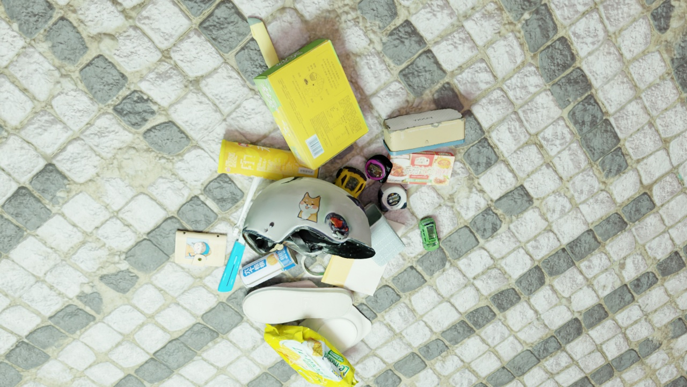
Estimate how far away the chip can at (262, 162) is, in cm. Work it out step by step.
Edge pixels: (219, 156), (318, 169)
Real size across the line of sight: about 21.3 cm
Apparent size = sqrt((318 - 219)^2 + (169 - 156)^2) = 100 px
Focal length: about 490 px
Distance = focal length * real size / apparent size = 490 * 21.3 / 100 = 104.4 cm
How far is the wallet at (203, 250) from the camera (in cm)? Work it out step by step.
Edge pixels: (174, 246), (225, 251)
Real size across the line of sight: about 12.0 cm
Apparent size = sqrt((225 - 174)^2 + (251 - 246)^2) = 51 px
Distance = focal length * real size / apparent size = 490 * 12.0 / 51 = 115.3 cm
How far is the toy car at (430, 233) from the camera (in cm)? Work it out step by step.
Edge pixels: (425, 216), (432, 250)
Real size across the line of sight: about 8.6 cm
Apparent size = sqrt((432 - 425)^2 + (250 - 216)^2) = 35 px
Distance = focal length * real size / apparent size = 490 * 8.6 / 35 = 120.4 cm
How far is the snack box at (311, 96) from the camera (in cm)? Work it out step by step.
Edge pixels: (288, 56), (340, 153)
Real size across the line of sight: about 22.0 cm
Apparent size = sqrt((340 - 288)^2 + (153 - 56)^2) = 110 px
Distance = focal length * real size / apparent size = 490 * 22.0 / 110 = 98.0 cm
